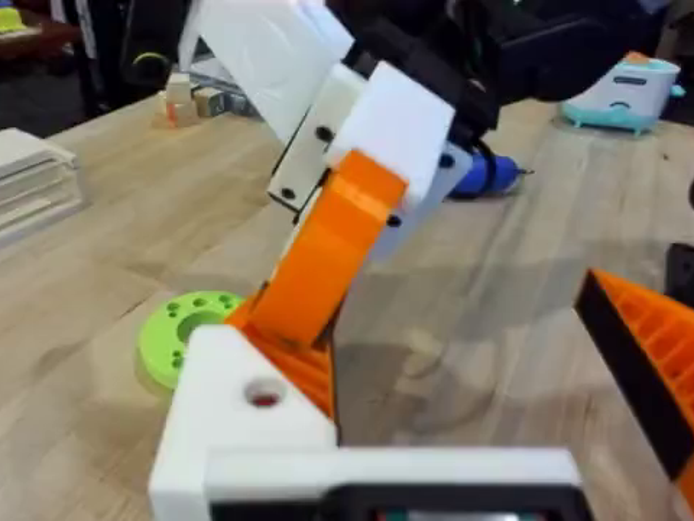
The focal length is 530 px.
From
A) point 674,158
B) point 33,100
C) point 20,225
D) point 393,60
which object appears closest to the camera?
point 393,60

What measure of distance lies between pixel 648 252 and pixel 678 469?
45.8 centimetres

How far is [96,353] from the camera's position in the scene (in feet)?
1.221

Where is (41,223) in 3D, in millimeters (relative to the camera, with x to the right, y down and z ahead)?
(-286, -34, 487)

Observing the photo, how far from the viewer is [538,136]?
74.3cm

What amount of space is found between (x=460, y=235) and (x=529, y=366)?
0.173 m

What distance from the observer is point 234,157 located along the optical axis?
2.079 ft

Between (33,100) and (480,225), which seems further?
(33,100)

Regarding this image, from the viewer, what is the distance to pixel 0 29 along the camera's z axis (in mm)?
1323

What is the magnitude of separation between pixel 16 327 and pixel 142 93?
248.9 centimetres

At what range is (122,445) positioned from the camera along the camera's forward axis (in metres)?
0.316

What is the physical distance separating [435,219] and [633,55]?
445 millimetres

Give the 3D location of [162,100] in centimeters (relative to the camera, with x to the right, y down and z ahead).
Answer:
(-26.6, -23.1, 75.7)

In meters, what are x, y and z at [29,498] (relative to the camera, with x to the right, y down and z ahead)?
(-0.175, 0.131, 0.286)

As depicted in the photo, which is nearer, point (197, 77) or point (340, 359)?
point (340, 359)

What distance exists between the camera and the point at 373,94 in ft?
0.563

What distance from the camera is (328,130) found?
21.4cm

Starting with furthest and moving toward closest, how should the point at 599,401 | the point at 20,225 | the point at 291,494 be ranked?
the point at 20,225, the point at 599,401, the point at 291,494

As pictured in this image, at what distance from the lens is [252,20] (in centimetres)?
24.2

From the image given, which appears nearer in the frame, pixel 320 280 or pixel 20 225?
pixel 320 280

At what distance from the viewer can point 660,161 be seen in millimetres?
702

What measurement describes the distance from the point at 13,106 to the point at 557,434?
329.6 cm

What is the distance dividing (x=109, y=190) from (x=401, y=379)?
1.237ft
